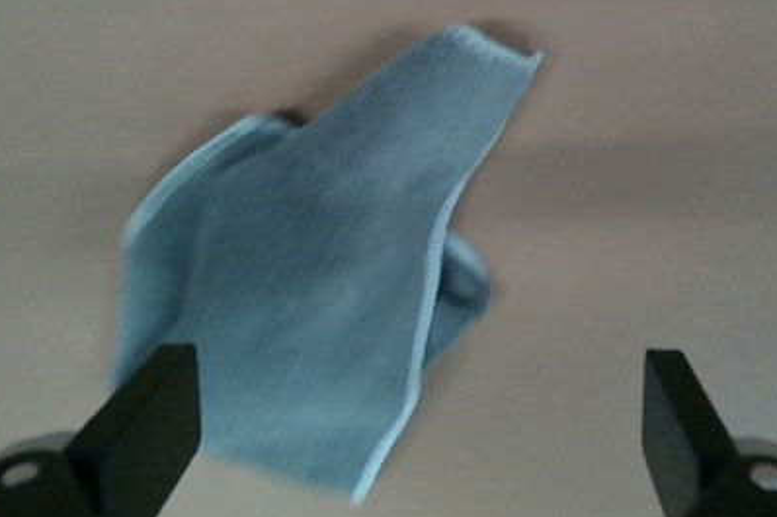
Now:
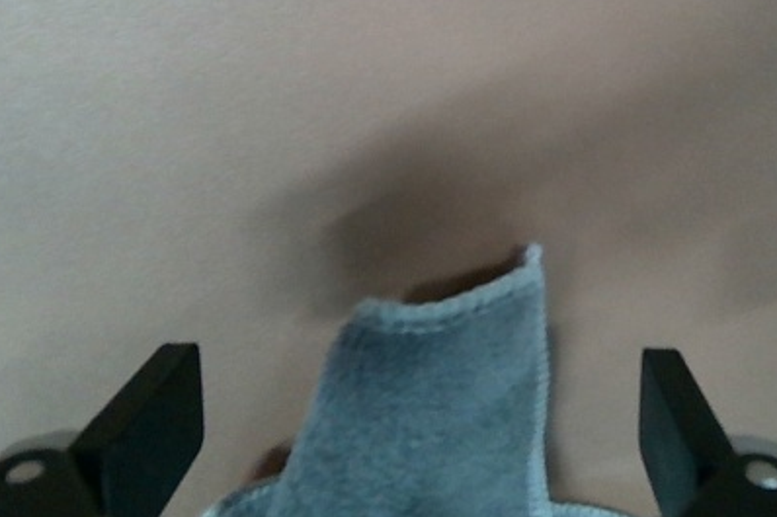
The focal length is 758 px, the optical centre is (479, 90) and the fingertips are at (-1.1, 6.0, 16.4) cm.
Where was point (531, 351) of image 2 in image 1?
[508, 110]
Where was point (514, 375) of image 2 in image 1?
[487, 120]
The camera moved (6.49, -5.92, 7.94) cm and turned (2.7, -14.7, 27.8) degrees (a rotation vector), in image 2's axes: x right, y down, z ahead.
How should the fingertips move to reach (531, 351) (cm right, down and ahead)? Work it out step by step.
In image 1: (508, 110)
Lens distortion: small
Without the rotation = (508, 110) rotated by (-2.7, 14.7, -27.8) degrees = (717, 82)
Parallax in y = 82 − 351 = -269 px
Pixels from centre = 82 − 90 = -8 px
Depth = (focal length × move down − pixels from centre × move ahead) ÷ parallax = (758 × (-5.92) − (-8) × 7.94) ÷ (-269) = (-4487.36 − (-63.52)) ÷ (-269) = -4423.84 ÷ (-269) = 16.4 cm
Right of the camera = (x − centre x) × depth ÷ focal length = (531 − 479) × 16.4 ÷ 758 = 1.1 cm
Down from the camera = (y − centre y) × depth ÷ focal length = (351 − 90) × 16.4 ÷ 758 = 5.6 cm
Offset = (right, down, depth) − fingertips = (1.1, 5.6, 16.4) − (-1.1, 6.0, 16.4) = (2.2, -0.4, 0.0) cm
Between the fingers? maybe
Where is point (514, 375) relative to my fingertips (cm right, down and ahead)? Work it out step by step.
In image 1: (487, 120)
Lens distortion: small
Without the rotation = (487, 120) rotated by (-2.7, 14.7, -27.8) degrees = (702, 101)
Parallax in y = 101 − 375 = -274 px
Pixels from centre = 101 − 90 = 11 px
Depth = (focal length × move down − pixels from centre × move ahead) ÷ parallax = (758 × (-5.92) − 11 × 7.94) ÷ (-274) = (-4487.36 − 87.34) ÷ (-274) = -4574.7 ÷ (-274) = 16.7 cm
Right of the camera = (x − centre x) × depth ÷ focal length = (514 − 479) × 16.7 ÷ 758 = 0.8 cm
Down from the camera = (y − centre y) × depth ÷ focal length = (375 − 90) × 16.7 ÷ 758 = 6.3 cm
Offset = (right, down, depth) − fingertips = (0.8, 6.3, 16.7) − (-1.1, 6.0, 16.4) = (1.9, 0.3, 0.3) cm
Between the fingers? yes
